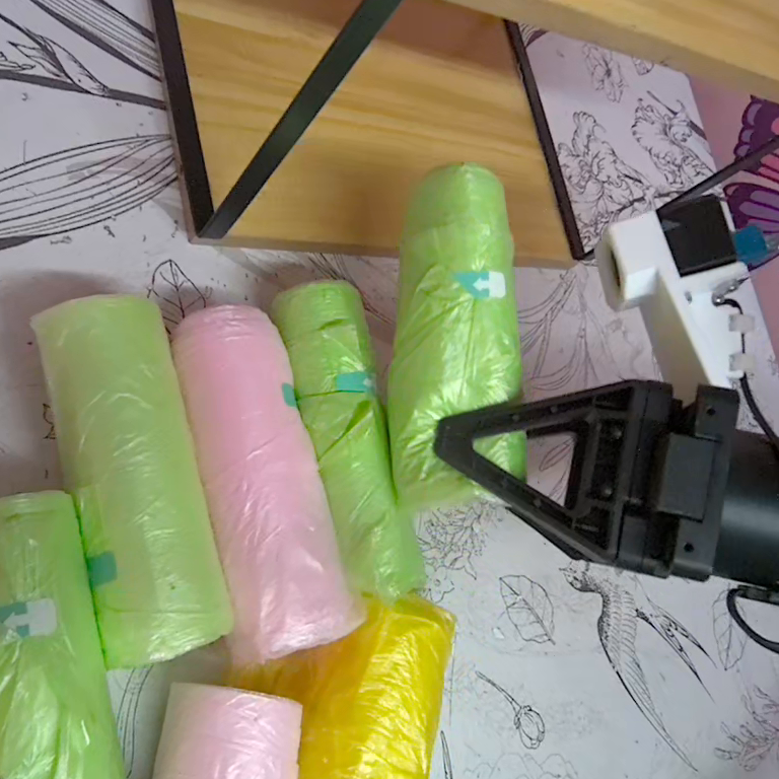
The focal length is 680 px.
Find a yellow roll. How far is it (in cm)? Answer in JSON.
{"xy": [363, 684], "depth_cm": 28.2}
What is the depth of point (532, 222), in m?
0.473
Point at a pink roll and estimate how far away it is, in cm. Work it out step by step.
Position in the image: (296, 608)
Endpoints: (200, 310), (302, 649)
Span in the image = √((302 - 200)² + (649 - 310)²) = 354 px
Real span ≈ 14.0 cm
Depth = focal length × real span / span in the image = 680 × 14.0 / 354 = 26.9 cm
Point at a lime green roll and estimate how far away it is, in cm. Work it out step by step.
Position in the image: (458, 354)
Endpoints: (396, 336), (518, 340)
Span in the image = √((518 - 396)² + (340 - 336)²) = 122 px
Real span ≈ 5.4 cm
Depth = focal length × real span / span in the image = 680 × 5.4 / 122 = 30.1 cm
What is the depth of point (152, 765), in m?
0.277
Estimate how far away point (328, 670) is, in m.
0.288
